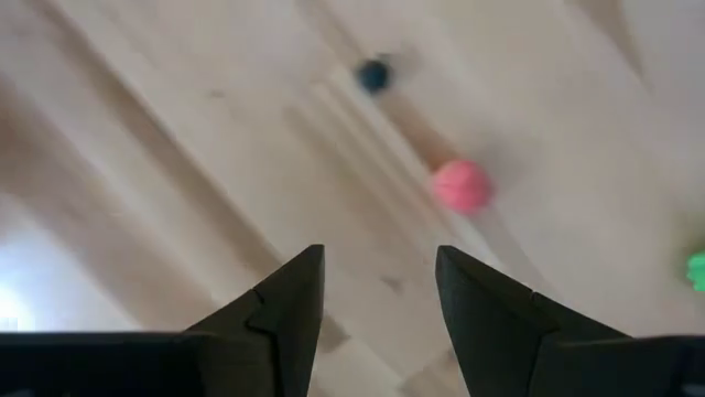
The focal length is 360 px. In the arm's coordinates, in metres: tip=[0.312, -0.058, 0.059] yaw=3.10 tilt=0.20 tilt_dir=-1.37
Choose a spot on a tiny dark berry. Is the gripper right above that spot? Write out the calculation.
Tiny dark berry: pixel (373, 73)
Spot straight below the gripper: (383, 217)
Gap right in the image ≈ -0.005 m
Gap up in the image ≈ 0.068 m
Image right, in the arm's axes = (cos(yaw), sin(yaw)) = (cos(3.10), sin(3.10)) = (-0.999, 0.042)
Image up, in the arm's axes = (-sin(yaw), cos(yaw)) = (-0.042, -0.999)
Move = gap right · image right + gap up · image up = -0.005 · (-0.999, 0.042) + 0.068 · (-0.042, -0.999) = (0.002, -0.068) m
New position = tip + move = (0.312, -0.058) + (0.002, -0.068) = (0.314, -0.126) m
Distance to move = √(0.002² + (-0.068)²) = 0.068 m
Lined up (within 0.02 m)? 0.068 ≥ 0.02, so no
